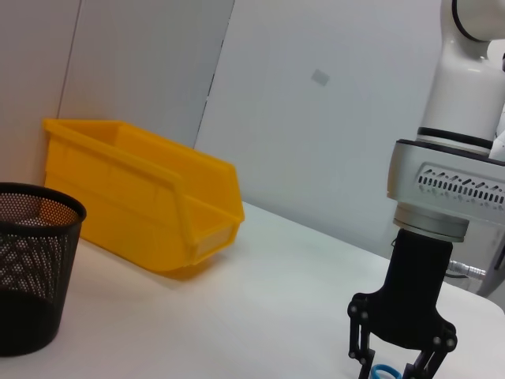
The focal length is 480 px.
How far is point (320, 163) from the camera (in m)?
0.874
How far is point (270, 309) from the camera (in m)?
0.532
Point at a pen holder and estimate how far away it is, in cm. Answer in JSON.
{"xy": [32, 276], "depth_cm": 33.8}
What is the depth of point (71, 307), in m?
0.427
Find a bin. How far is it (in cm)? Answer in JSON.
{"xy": [141, 197], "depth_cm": 51.1}
